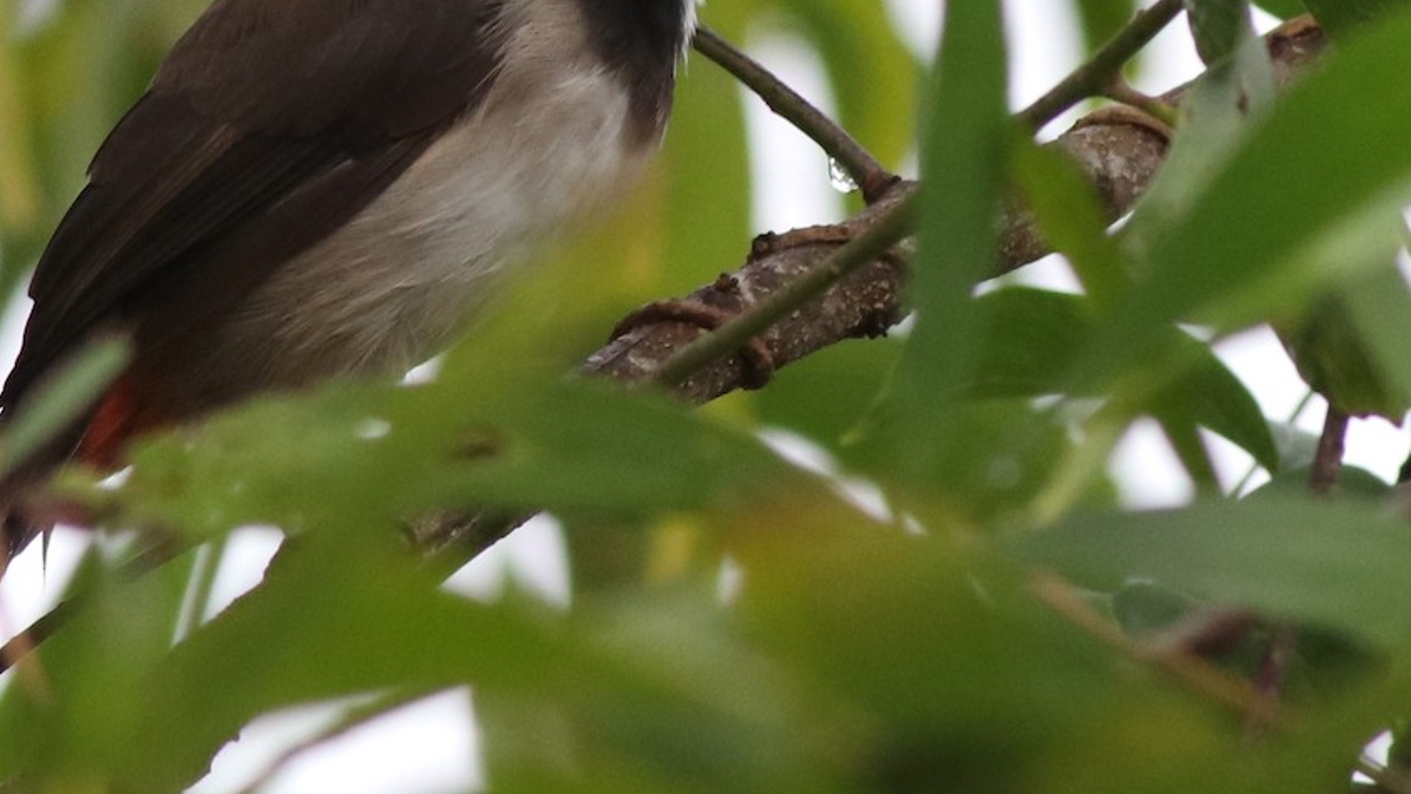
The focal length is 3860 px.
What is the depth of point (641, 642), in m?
0.273
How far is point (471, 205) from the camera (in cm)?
56.1
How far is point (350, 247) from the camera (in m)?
0.564
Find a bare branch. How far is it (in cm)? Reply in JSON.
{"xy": [881, 272], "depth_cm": 47.3}
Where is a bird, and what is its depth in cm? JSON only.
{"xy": [415, 86], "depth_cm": 56.6}
